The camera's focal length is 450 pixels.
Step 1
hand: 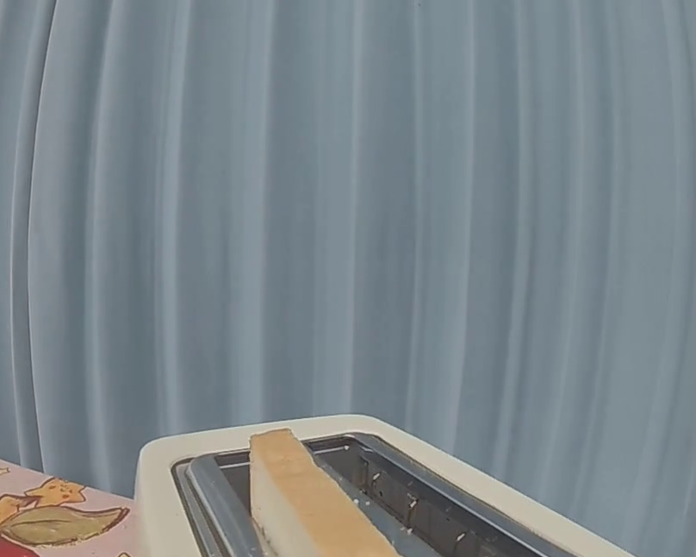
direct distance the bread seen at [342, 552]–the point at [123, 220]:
1.055 metres
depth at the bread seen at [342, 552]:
0.080 metres
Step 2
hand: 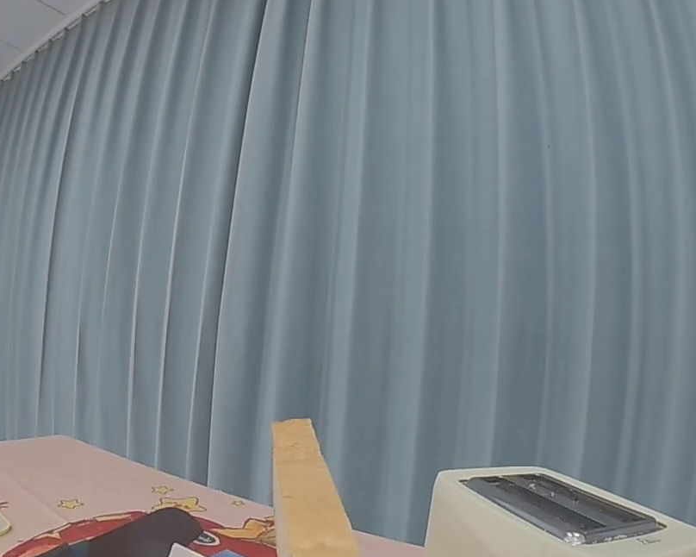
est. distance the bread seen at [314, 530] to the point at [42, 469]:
0.850 metres
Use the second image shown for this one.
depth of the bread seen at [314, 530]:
0.084 metres
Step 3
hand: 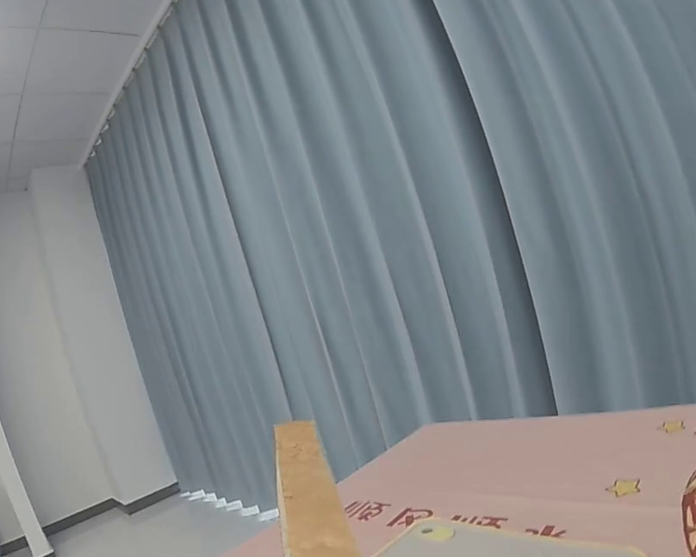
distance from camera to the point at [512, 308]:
1.190 metres
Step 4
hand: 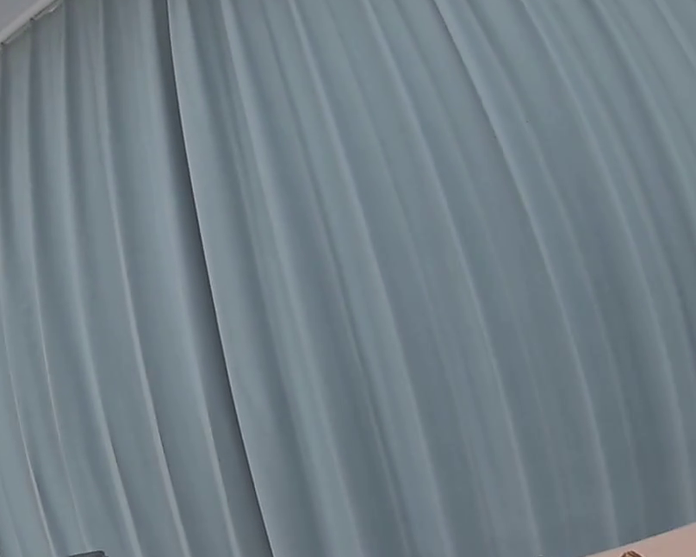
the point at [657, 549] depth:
0.409 metres
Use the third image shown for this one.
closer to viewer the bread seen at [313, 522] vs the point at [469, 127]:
the bread seen at [313, 522]
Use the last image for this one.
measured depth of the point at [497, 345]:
0.993 metres
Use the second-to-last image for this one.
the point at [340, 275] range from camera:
1.628 metres
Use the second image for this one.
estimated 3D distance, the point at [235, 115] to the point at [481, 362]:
1.129 metres
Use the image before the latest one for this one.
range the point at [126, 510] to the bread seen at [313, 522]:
3.818 metres
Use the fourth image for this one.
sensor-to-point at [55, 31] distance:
1.557 metres
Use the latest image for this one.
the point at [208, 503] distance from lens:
1.062 metres
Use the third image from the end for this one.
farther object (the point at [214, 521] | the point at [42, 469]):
the point at [42, 469]
